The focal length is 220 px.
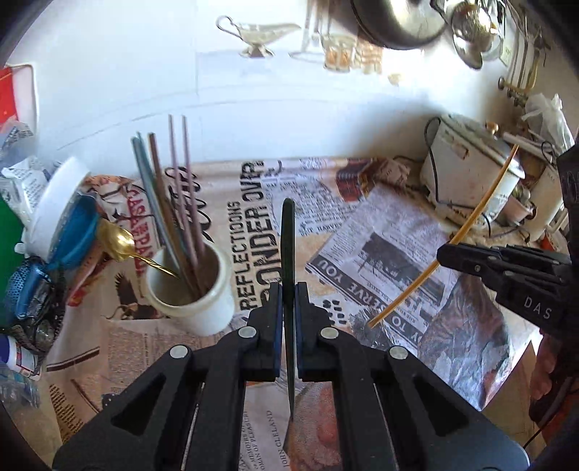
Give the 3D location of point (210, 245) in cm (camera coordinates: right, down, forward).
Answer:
(-8.2, 1.2, 22.1)

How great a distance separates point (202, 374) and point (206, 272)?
0.17 m

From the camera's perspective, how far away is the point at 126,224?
1.119 feet

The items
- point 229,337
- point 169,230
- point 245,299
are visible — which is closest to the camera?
point 229,337

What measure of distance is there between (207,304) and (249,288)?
0.367 ft

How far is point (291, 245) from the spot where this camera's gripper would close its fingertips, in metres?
0.03

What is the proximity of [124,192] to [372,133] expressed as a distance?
0.53m

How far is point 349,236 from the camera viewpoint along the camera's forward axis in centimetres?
37.2

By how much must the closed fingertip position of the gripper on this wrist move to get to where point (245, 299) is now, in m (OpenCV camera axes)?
(-0.059, 0.051, 0.150)

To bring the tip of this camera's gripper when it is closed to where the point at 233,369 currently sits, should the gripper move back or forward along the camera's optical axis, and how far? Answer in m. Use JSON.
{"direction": "back", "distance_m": 0.070}

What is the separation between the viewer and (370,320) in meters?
0.27

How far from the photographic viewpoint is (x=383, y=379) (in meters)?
0.06

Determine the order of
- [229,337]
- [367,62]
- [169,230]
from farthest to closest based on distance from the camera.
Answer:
[367,62]
[169,230]
[229,337]

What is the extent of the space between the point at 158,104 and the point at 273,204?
28.0 centimetres

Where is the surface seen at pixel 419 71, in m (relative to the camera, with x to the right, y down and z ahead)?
(0.283, -0.355, 0.328)

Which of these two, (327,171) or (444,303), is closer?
(444,303)

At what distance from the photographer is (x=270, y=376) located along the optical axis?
2.63 inches

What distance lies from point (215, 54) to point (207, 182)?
242 mm

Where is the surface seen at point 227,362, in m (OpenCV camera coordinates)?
(-0.021, 0.043, 0.063)

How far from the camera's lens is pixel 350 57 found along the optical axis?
29.7cm

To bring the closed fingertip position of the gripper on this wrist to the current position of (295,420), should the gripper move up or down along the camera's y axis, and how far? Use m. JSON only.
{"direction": "down", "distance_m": 0.172}

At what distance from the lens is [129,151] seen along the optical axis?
314 millimetres

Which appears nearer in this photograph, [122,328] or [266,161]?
[122,328]

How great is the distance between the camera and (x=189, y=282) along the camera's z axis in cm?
22.0

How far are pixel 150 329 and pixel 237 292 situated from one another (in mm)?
133

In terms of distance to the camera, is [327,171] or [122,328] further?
[327,171]

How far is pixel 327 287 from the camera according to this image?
0.30 meters
